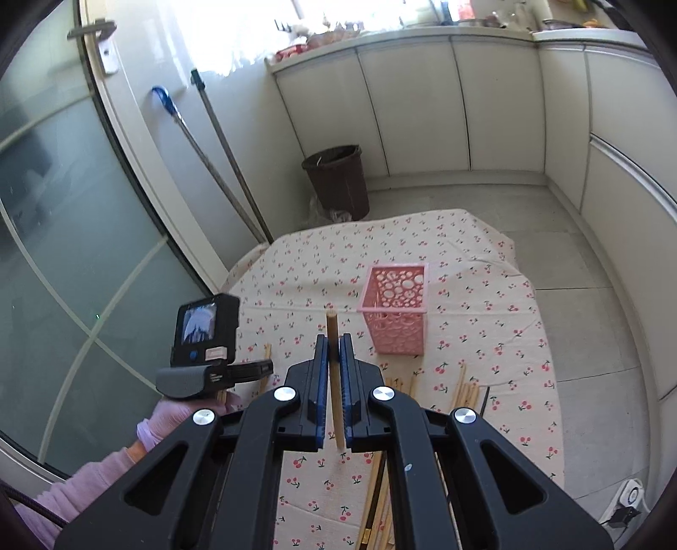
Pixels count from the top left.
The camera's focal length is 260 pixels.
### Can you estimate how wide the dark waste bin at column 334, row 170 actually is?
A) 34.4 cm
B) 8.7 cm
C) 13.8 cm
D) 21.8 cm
D

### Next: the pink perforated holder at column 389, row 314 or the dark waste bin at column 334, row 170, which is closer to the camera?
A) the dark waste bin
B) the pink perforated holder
B

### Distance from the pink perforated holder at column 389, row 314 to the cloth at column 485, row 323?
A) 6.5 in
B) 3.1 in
A

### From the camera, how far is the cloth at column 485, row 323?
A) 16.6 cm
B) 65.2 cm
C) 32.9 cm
C

